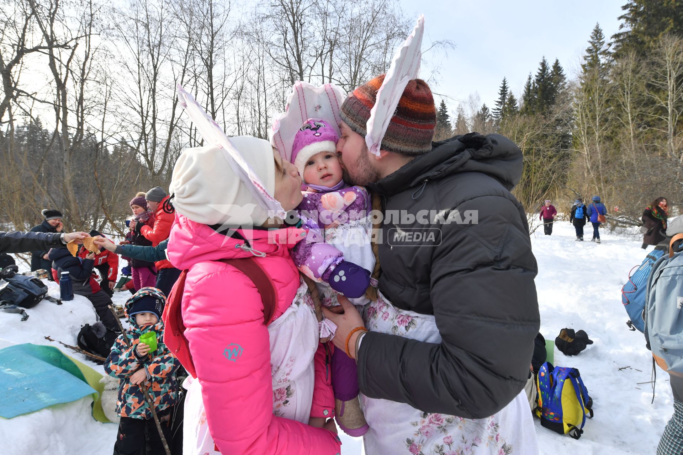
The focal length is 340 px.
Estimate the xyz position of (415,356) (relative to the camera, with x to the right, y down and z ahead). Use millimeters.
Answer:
(238, 414, 1089)

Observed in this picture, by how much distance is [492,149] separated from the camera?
126cm

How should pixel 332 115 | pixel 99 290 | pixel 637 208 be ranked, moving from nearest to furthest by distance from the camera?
1. pixel 332 115
2. pixel 99 290
3. pixel 637 208

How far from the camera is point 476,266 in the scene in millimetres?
985

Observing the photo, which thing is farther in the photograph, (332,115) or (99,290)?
(99,290)

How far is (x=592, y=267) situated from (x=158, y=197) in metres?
10.8

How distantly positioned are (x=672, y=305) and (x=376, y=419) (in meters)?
2.15

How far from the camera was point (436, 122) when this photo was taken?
1.40m

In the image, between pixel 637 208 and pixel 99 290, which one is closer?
pixel 99 290

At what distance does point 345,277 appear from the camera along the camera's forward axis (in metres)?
1.27

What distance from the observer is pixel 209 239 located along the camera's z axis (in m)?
1.13

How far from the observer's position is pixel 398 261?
1238 millimetres

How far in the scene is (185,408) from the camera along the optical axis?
1.35m

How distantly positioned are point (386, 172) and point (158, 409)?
9.22ft

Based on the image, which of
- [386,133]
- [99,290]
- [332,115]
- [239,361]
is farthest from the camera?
[99,290]

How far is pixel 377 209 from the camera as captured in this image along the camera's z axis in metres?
1.46

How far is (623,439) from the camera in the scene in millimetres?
3262

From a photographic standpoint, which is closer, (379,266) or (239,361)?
(239,361)

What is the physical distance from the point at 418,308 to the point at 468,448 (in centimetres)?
56

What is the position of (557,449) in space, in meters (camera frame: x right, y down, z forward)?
(1.96, 2.02, 3.08)

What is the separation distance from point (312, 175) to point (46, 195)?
33.4 ft

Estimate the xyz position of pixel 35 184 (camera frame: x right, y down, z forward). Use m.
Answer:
(-7.75, -1.09, 8.58)

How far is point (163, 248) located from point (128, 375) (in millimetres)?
1961
